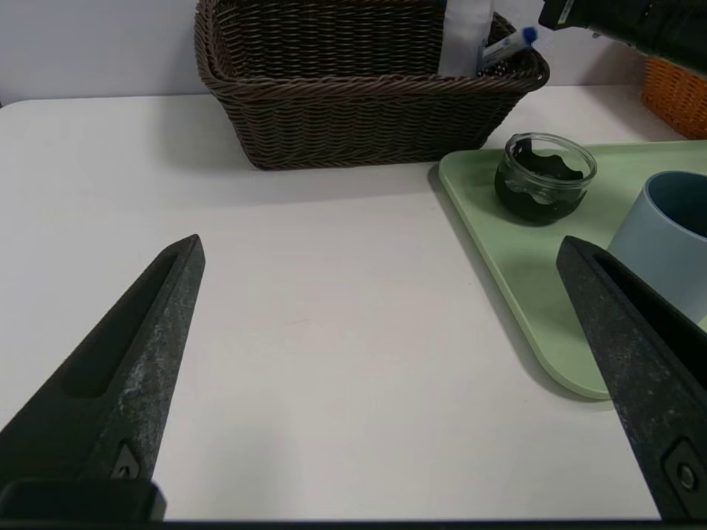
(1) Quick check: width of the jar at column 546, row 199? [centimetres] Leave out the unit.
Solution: 7.0
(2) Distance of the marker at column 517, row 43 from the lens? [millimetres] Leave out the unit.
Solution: 414
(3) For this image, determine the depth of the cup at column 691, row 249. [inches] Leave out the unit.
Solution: 9.6
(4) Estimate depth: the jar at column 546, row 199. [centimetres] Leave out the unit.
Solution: 37.7
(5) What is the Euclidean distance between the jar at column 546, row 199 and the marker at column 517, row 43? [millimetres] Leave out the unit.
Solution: 147
